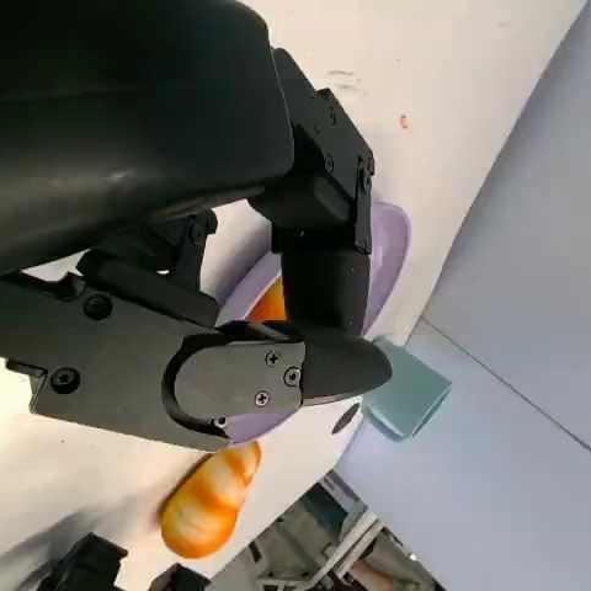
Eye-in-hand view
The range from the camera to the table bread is 0.354 m.
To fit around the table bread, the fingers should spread 0.051 m.
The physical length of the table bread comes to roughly 0.101 m.
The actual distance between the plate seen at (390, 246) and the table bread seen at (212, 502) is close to 0.230 m.
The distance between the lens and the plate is 0.361 m.
